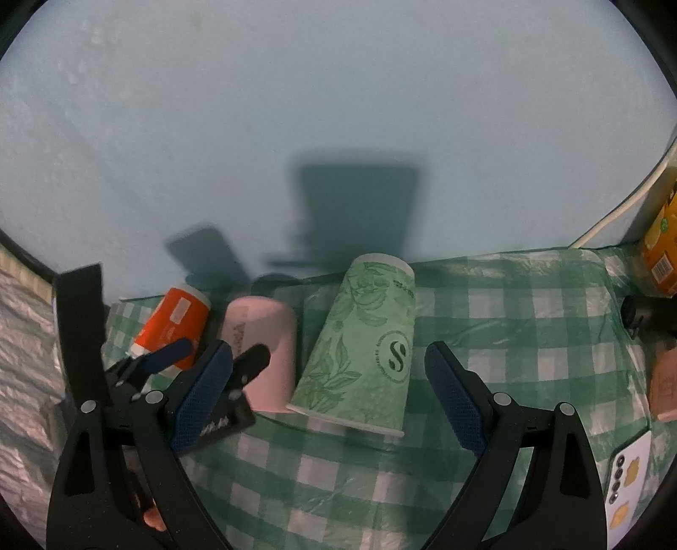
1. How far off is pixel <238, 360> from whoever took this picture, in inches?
6.0 in
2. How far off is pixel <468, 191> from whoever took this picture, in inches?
6.5 in
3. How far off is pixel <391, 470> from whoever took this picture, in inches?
6.6 in
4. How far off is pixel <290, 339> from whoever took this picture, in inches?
8.7 in
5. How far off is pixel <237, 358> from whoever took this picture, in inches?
6.0 in
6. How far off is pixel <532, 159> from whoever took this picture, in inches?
5.0 in
